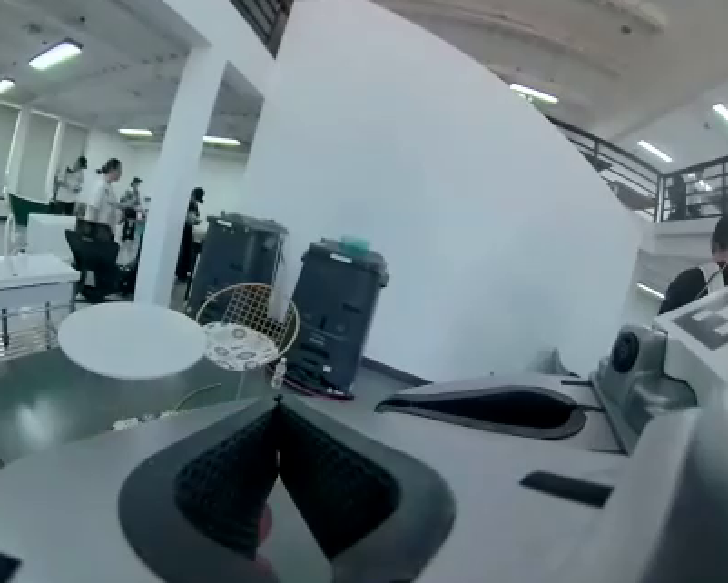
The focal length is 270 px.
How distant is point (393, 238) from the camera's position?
2.752 meters

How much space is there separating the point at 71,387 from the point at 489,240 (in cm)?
348.1

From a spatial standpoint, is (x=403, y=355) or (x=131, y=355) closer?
(x=131, y=355)

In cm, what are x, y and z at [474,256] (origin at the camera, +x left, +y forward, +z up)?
(-109.2, 274.6, 32.0)

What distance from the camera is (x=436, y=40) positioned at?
2.347 meters

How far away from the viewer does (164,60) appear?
2095 millimetres

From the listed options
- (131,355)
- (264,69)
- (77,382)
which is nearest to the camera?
(131,355)

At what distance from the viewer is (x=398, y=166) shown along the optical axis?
262.5 cm

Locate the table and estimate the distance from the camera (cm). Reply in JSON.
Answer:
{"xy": [133, 335], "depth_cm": 68.8}

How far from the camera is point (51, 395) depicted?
82.1cm

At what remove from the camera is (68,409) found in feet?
2.727

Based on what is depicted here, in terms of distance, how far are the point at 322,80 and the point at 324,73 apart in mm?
95

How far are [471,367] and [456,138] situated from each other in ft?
7.454

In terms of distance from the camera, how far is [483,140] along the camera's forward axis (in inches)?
100.14

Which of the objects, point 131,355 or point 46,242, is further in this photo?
point 46,242

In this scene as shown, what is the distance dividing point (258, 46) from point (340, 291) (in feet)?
9.034

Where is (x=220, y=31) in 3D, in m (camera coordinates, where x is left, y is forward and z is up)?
(1.073, 1.531, 2.253)

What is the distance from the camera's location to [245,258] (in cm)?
192.9
